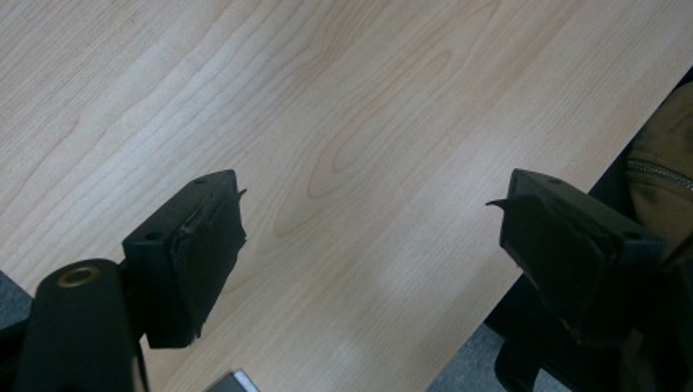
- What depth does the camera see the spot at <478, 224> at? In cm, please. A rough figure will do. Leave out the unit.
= 22
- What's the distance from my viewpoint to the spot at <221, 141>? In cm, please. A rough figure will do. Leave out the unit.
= 21
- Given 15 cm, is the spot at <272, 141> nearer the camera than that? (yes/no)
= No
